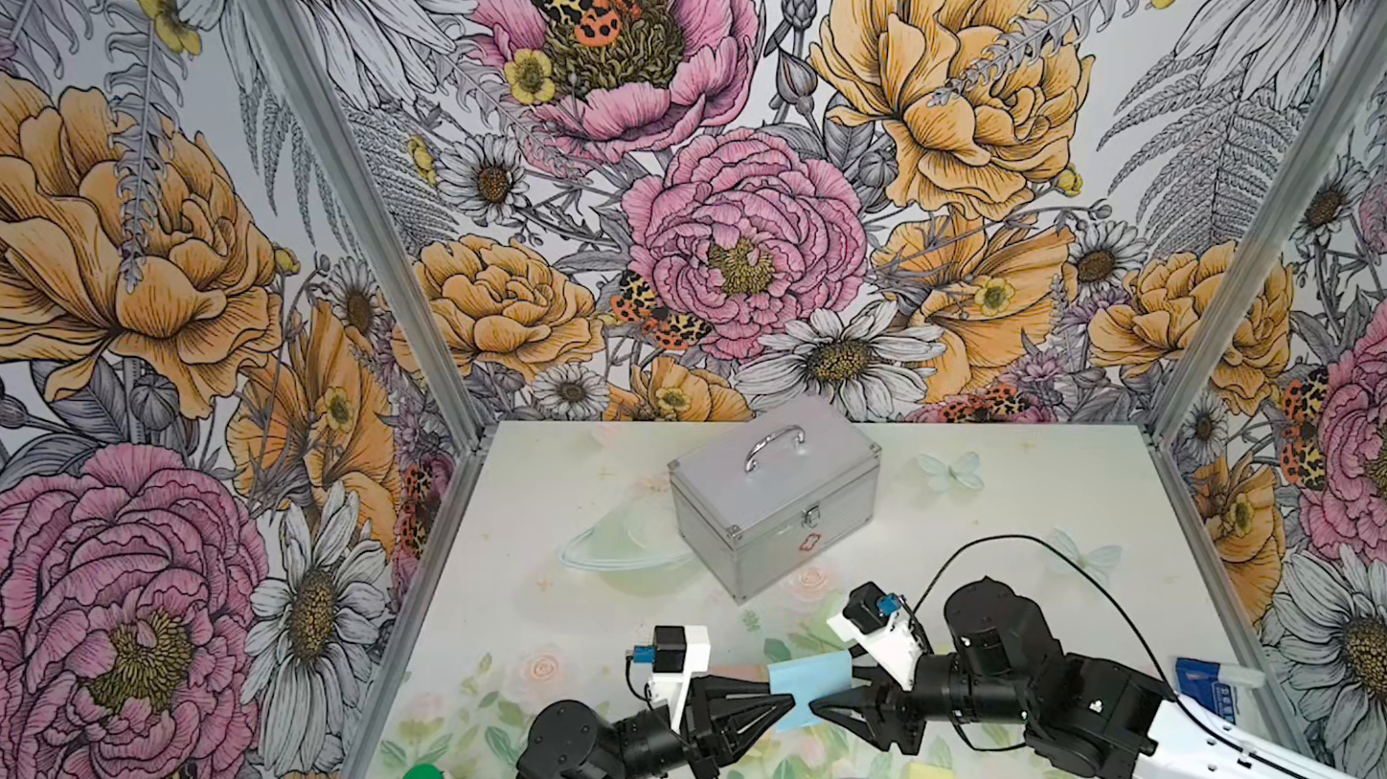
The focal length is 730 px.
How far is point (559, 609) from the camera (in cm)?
101.0
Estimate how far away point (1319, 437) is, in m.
0.917
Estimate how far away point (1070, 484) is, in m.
1.166
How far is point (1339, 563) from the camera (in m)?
0.887
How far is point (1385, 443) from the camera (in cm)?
81.9
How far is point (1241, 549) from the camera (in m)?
1.086
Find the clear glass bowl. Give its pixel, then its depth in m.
(644, 549), 1.080 m
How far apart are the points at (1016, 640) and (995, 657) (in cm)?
2.7
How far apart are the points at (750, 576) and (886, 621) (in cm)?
37.4
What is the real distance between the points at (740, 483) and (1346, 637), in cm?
76.6
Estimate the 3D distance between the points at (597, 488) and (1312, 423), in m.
1.010
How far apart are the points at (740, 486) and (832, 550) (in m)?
0.197
